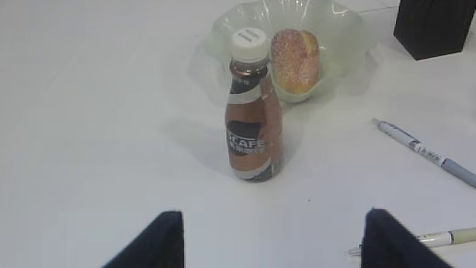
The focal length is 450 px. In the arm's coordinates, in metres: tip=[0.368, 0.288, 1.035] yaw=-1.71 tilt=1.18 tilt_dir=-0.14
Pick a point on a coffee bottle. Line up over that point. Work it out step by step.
Coffee bottle: pixel (252, 112)
Spot straight below the gripper: below the picture
Error right in the picture ~ -0.015 m
Error up in the picture ~ 0.244 m
Picture right, in the arm's axes = (cos(yaw), sin(yaw)) = (cos(-1.71), sin(-1.71)) = (-0.139, -0.990)
Picture up, in the arm's axes = (-sin(yaw), cos(yaw)) = (0.990, -0.139)
Move = error right * picture right + error up * picture up = -0.015 * (-0.139, -0.990) + 0.244 * (0.990, -0.139) = (0.244, -0.019) m
New position = tip + move = (0.368, 0.288) + (0.244, -0.019) = (0.612, 0.269) m
Distance to move = sqrt(0.244**2 + (-0.019)**2) = 0.245 m
Already lined up (within 0.02 m)? 0.245 >= 0.02, so no
